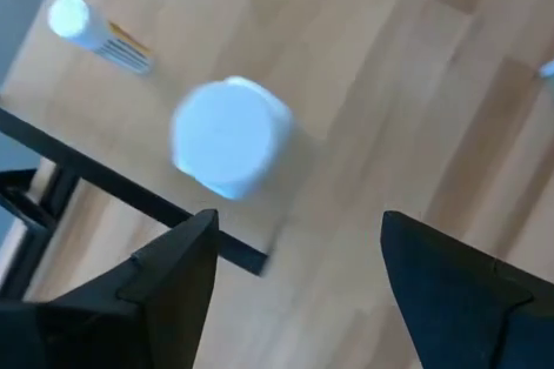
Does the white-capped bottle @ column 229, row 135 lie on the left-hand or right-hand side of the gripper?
Left.
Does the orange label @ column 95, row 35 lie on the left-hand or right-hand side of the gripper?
Left.
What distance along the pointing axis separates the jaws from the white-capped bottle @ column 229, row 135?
Approx. 1.6 inches.
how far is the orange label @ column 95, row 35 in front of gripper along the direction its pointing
Approx. 3.3 inches.
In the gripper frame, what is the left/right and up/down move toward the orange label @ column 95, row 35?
Left: 3.6 inches and up: 2.0 inches.
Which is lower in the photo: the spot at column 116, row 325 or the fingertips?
The spot at column 116, row 325.
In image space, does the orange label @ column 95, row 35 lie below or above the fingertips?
Above.
